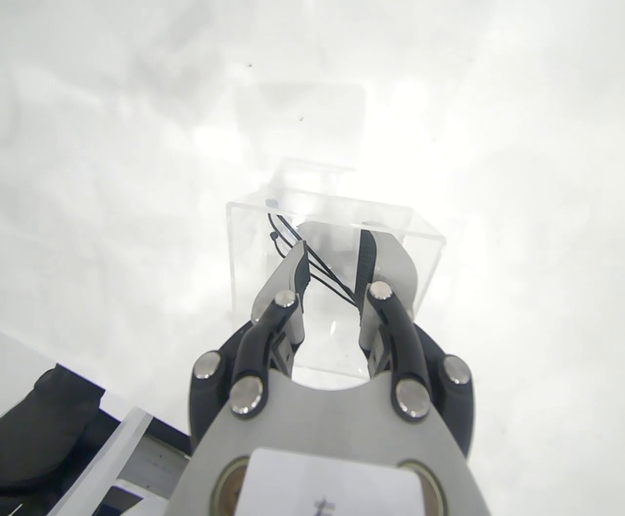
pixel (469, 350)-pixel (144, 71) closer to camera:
Pixel (144, 71).
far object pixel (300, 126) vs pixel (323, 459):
Pixel (300, 126).
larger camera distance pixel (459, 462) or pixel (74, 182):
Pixel (74, 182).
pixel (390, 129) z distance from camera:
11.1 cm.
